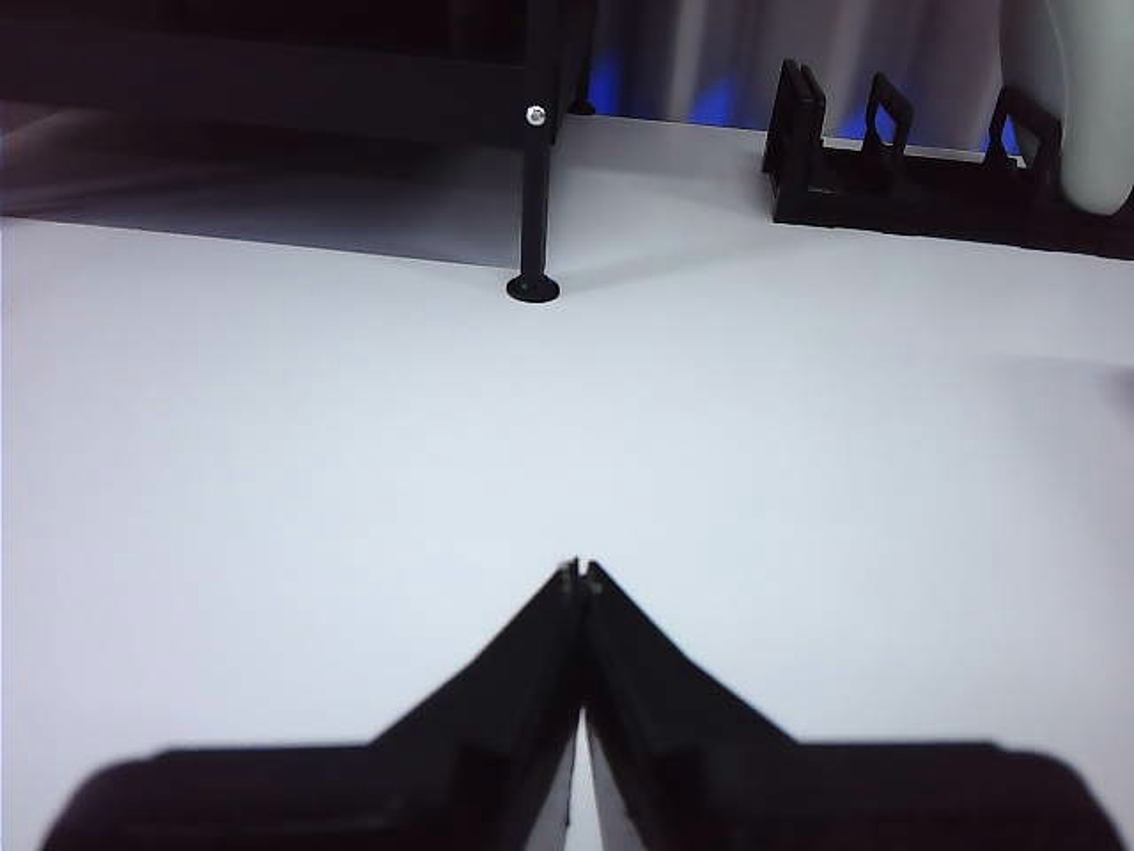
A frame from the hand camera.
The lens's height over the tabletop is 199 mm.
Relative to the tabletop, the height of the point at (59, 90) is 93 mm.
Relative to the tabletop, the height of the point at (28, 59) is 106 mm.
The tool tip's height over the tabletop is 99 mm.
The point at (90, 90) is 94 mm above the tabletop.
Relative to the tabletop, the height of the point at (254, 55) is 114 mm.
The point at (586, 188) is 0 mm above the tabletop.
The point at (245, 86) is 101 mm above the tabletop.
